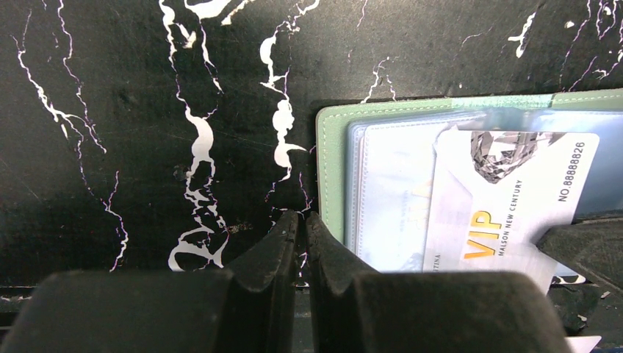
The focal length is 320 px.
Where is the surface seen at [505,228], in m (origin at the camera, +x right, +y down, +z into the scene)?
(0.089, 0.022, 0.140)

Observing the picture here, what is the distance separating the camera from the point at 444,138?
0.419ft

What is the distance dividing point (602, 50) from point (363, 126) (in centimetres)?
10.8

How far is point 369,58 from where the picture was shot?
0.12 metres

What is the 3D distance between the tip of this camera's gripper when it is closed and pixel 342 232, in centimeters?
2.1

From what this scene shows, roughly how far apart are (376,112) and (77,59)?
0.11m

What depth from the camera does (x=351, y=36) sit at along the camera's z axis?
0.12 m

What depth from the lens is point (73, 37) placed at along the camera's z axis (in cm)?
10.8

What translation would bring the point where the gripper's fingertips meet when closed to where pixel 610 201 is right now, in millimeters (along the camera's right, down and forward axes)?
(149, -7, 2)

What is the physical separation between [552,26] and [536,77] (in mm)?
19

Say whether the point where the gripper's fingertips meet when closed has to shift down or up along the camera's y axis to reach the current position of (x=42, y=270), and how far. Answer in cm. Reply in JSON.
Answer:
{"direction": "down", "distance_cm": 2.5}

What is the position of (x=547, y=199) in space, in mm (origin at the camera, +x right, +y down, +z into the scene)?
(100, 8, 129)

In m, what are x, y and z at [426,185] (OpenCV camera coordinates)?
(0.052, 0.003, 0.135)

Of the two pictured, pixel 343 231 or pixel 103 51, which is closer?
pixel 103 51

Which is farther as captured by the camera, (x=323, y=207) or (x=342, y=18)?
(x=323, y=207)

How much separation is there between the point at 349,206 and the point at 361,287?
0.346ft

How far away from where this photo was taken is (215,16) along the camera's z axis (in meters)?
0.11

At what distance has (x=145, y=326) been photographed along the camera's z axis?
3.0 centimetres

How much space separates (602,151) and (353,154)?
0.372 feet

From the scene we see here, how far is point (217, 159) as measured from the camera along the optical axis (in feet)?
0.44

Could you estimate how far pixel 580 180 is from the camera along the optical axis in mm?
123

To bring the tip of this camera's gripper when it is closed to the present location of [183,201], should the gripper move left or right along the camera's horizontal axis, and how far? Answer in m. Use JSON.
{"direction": "left", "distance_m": 0.052}

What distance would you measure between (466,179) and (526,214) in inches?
1.19

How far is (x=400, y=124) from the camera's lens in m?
0.13

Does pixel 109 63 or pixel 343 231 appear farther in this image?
pixel 343 231
